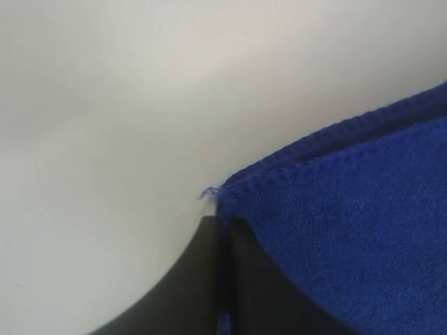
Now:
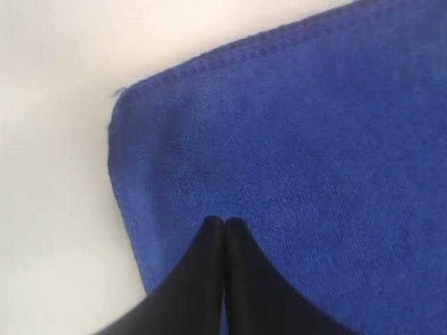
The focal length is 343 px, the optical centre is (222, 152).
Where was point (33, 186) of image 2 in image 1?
[124, 279]
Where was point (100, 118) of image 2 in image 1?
[189, 205]
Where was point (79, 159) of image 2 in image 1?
[170, 248]
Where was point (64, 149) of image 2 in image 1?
[154, 238]
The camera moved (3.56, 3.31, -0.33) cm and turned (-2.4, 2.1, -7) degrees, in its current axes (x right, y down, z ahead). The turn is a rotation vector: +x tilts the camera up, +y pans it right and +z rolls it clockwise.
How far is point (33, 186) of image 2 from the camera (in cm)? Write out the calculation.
Same point in image 1: (124, 279)
Lens distortion: small
With the camera's turn undone = (124, 279) rotated by (2.4, -2.1, 7) degrees = (98, 251)
Parallax in x = 98 - 33 = 65 px
Pixels from centre = 98 - 222 = -124 px
Depth = (focal length · move right - pixels from centre · move ahead) / parallax = (343 · 3.56 - (-124) · (-0.33)) / 65 = (1221.08 - 40.92) / 65 = 1180.16 / 65 = 18.2 cm
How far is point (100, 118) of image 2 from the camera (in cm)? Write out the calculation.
Same point in image 1: (189, 205)
Lens distortion: small
With the camera's turn undone = (189, 205) rotated by (2.4, -2.1, 7) degrees = (171, 185)
Parallax in x = 171 - 100 = 71 px
Pixels from centre = 171 - 222 = -51 px
Depth = (focal length · move right - pixels from centre · move ahead) / parallax = (343 · 3.56 - (-51) · (-0.33)) / 71 = (1221.08 - 16.83) / 71 = 1204.25 / 71 = 17.0 cm
